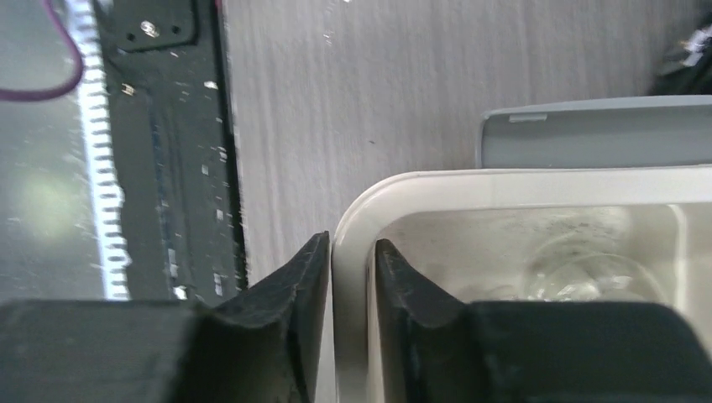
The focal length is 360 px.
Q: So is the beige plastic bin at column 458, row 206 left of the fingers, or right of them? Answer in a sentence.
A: Relative to the gripper, the beige plastic bin at column 458, row 206 is on the right.
